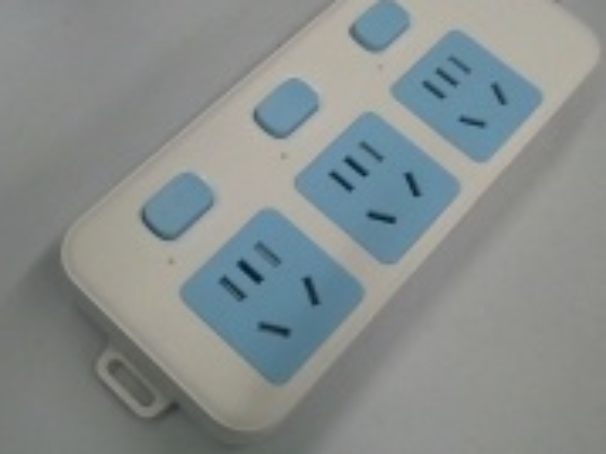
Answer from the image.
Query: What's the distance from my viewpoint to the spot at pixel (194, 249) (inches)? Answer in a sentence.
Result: From the lens, the spot at pixel (194, 249) is about 7.3 inches away.
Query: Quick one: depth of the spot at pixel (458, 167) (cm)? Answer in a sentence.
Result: The spot at pixel (458, 167) is at a depth of 20.6 centimetres.
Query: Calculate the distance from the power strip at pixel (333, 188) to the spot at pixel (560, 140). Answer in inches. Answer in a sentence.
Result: Measured in 3D, the distance from the power strip at pixel (333, 188) to the spot at pixel (560, 140) is 3.8 inches.
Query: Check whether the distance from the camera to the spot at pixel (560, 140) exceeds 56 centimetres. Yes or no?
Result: No
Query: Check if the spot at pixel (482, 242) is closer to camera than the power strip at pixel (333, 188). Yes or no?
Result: No
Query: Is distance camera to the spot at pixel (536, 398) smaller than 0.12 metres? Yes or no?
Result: No
